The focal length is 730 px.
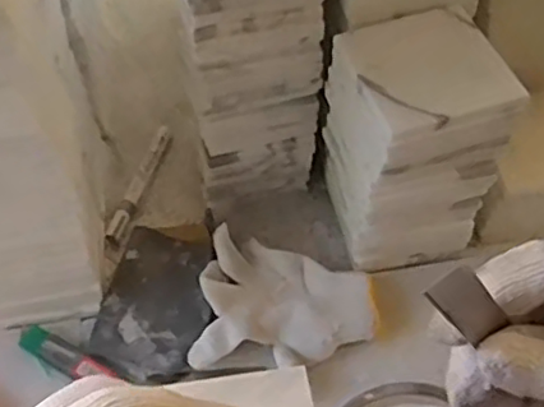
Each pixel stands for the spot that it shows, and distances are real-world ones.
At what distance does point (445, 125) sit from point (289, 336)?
8.99 inches

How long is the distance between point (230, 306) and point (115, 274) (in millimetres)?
123

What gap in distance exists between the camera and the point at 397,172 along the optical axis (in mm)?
521

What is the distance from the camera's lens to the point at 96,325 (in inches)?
24.84

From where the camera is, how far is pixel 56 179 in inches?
19.96

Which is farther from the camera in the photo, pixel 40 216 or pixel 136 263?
pixel 136 263

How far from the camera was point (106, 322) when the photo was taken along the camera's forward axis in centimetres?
63.4

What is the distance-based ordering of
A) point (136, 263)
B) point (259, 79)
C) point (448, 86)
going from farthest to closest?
point (136, 263), point (259, 79), point (448, 86)

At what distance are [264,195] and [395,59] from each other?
23.8 centimetres

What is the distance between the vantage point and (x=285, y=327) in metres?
0.623

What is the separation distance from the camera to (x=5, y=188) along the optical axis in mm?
503

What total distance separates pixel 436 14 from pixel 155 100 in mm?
370

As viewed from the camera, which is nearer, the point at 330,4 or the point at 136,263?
the point at 330,4

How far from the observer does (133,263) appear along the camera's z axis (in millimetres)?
680

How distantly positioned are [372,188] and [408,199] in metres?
0.039

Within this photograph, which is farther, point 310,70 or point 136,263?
point 136,263

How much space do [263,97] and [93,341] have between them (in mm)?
252

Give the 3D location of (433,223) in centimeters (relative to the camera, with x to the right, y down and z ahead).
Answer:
(13.3, 1.7, 61.5)

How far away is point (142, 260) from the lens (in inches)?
26.85

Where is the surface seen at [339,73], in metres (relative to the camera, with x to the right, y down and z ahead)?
(0.051, -0.099, 0.554)

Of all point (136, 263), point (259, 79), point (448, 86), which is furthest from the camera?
point (136, 263)

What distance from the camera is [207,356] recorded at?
1.970ft

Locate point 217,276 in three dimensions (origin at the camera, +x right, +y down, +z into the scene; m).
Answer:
(-0.047, 0.063, 0.629)
